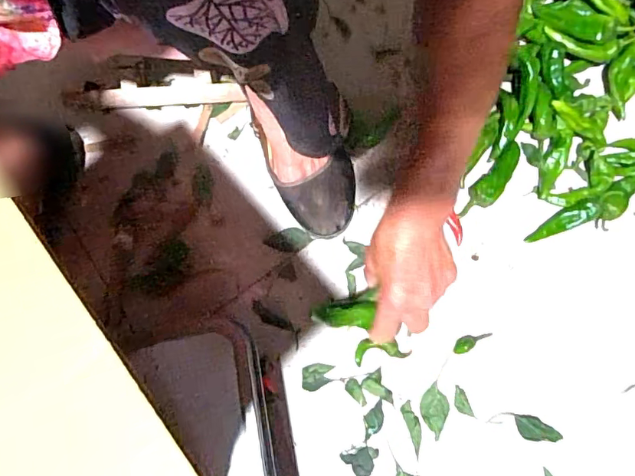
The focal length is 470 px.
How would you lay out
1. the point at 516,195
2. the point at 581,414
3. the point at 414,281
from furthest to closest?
the point at 516,195 > the point at 581,414 > the point at 414,281

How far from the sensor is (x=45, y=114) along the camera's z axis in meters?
0.590

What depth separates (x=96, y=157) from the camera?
1.955 feet

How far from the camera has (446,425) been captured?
49.5 cm

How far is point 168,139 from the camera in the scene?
0.591m

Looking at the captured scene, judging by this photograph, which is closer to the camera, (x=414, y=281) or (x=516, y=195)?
(x=414, y=281)

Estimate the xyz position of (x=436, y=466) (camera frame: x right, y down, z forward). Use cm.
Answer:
(11.9, 22.6, 48.7)

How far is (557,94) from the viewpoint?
1.771 feet

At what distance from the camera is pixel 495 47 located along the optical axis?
0.319 m

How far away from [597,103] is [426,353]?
0.363m

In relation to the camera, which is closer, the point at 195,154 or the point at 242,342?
the point at 242,342

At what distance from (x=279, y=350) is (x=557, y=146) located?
39.5 centimetres

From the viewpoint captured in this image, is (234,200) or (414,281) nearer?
(414,281)

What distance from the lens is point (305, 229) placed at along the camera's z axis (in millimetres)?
548

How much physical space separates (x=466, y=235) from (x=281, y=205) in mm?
216

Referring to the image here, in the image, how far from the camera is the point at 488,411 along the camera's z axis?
0.496 meters

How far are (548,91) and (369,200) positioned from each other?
0.794ft

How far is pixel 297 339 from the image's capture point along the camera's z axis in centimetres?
52.1

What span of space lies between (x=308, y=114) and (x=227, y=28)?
0.545 ft

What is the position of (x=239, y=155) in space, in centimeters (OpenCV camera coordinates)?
(-9.7, -10.2, 58.1)

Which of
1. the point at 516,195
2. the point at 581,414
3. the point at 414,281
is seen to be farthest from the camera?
the point at 516,195

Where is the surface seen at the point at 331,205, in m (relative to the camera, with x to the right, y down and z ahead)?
(0.015, -0.037, 0.526)

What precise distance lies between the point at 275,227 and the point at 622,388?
0.409 metres
